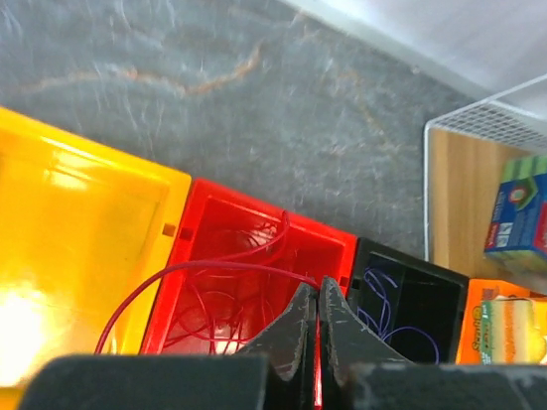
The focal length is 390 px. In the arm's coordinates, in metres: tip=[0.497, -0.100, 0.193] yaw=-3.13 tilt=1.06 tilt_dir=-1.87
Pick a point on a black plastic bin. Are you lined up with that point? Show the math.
Black plastic bin: pixel (398, 288)
Spot straight below the gripper: (211, 287)
Offset right in the image ~ 0.183 m
Offset up in the image ~ -0.004 m
Image right, in the arm's axes = (cos(yaw), sin(yaw)) = (cos(-3.13), sin(-3.13)) = (-1.000, -0.012)
Image up, in the arm's axes = (-sin(yaw), cos(yaw)) = (0.012, -1.000)
Move = offset right * image right + offset up * image up = 0.183 * (-1.000, -0.012) + (-0.004) * (0.012, -1.000) = (-0.183, 0.002) m
New position = tip + move = (0.497, -0.100) + (-0.183, 0.002) = (0.314, -0.098) m
Length of the move = sqrt((-0.183)**2 + 0.002**2) = 0.183 m
Lined up (within 0.02 m)? 0.183 >= 0.02, so no
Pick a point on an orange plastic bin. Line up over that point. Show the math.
Orange plastic bin: pixel (91, 210)
Spot straight below the gripper: (211, 287)
Offset right in the image ~ -0.083 m
Offset up in the image ~ 0.052 m
Image right, in the arm's axes = (cos(yaw), sin(yaw)) = (cos(-3.13), sin(-3.13)) = (-1.000, -0.012)
Image up, in the arm's axes = (-sin(yaw), cos(yaw)) = (0.012, -1.000)
Move = offset right * image right + offset up * image up = -0.083 * (-1.000, -0.012) + 0.052 * (0.012, -1.000) = (0.084, -0.051) m
New position = tip + move = (0.497, -0.100) + (0.084, -0.051) = (0.581, -0.151) m
Length of the move = sqrt(0.084**2 + (-0.051)**2) = 0.098 m
Lined up to begin with (within 0.02 m)? 0.098 >= 0.02, so no
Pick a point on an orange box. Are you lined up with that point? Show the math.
Orange box: pixel (481, 290)
Spot straight below the gripper: (211, 287)
Offset right in the image ~ 0.272 m
Offset up in the image ~ -0.007 m
Image right, in the arm's axes = (cos(yaw), sin(yaw)) = (cos(-3.13), sin(-3.13)) = (-1.000, -0.012)
Image up, in the arm's axes = (-sin(yaw), cos(yaw)) = (0.012, -1.000)
Move = offset right * image right + offset up * image up = 0.272 * (-1.000, -0.012) + (-0.007) * (0.012, -1.000) = (-0.272, 0.004) m
New position = tip + move = (0.497, -0.100) + (-0.272, 0.004) = (0.225, -0.096) m
Length of the move = sqrt((-0.272)**2 + 0.004**2) = 0.272 m
Lined up (within 0.02 m)? 0.272 >= 0.02, so no
